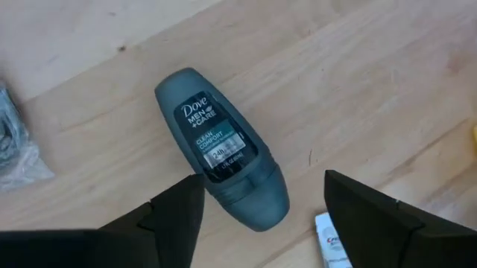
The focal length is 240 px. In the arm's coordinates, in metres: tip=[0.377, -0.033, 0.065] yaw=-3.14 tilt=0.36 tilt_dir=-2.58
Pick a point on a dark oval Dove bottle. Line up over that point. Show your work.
Dark oval Dove bottle: pixel (226, 151)
Where the gripper would land: (243, 162)
Error right in the picture: about -0.009 m
Error up in the picture: about 0.006 m
Picture right, in the arm's axes = (cos(yaw), sin(yaw)) = (cos(-3.14), sin(-3.14)) = (-1.000, -0.002)
Picture up, in the arm's axes = (-sin(yaw), cos(yaw)) = (0.002, -1.000)
Move = error right * picture right + error up * picture up = -0.009 * (-1.000, -0.002) + 0.006 * (0.002, -1.000) = (0.009, -0.006) m
New position = tip + move = (0.377, -0.033) + (0.009, -0.006) = (0.386, -0.039) m
Distance to move = sqrt(0.009^2 + (-0.006)^2) = 0.011 m
Lined up to begin with (within 0.02 m)? 0.011 < 0.02, so yes
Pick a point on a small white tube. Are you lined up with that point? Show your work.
Small white tube: pixel (335, 257)
Where the gripper would land: (243, 162)
Error right in the picture: about 0.086 m
Error up in the picture: about -0.092 m
Picture right, in the arm's axes = (cos(yaw), sin(yaw)) = (cos(-3.14), sin(-3.14)) = (-1.000, -0.002)
Picture up, in the arm's axes = (-sin(yaw), cos(yaw)) = (0.002, -1.000)
Move = error right * picture right + error up * picture up = 0.086 * (-1.000, -0.002) + (-0.092) * (0.002, -1.000) = (-0.086, 0.092) m
New position = tip + move = (0.377, -0.033) + (-0.086, 0.092) = (0.291, 0.059) m
Distance to move = sqrt((-0.086)^2 + 0.092^2) = 0.126 m
Lined up (within 0.02 m)? 0.126 >= 0.02, so no
